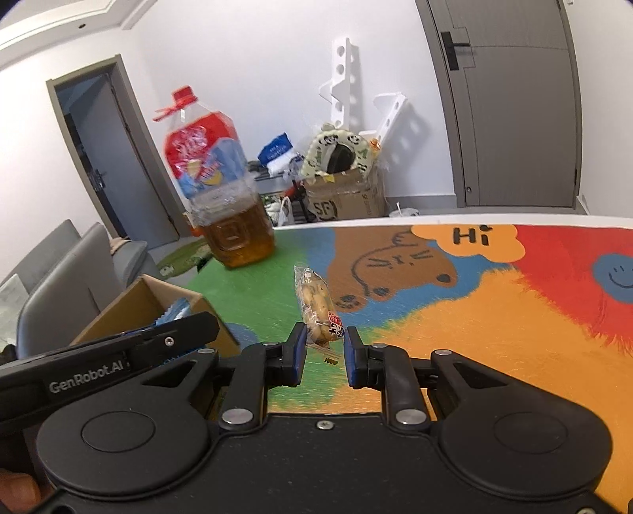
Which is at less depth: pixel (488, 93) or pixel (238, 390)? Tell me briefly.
It looks like pixel (238, 390) is nearer.
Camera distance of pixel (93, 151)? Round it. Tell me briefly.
That's 2.2m.
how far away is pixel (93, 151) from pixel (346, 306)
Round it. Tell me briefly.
The distance is about 3.3m.
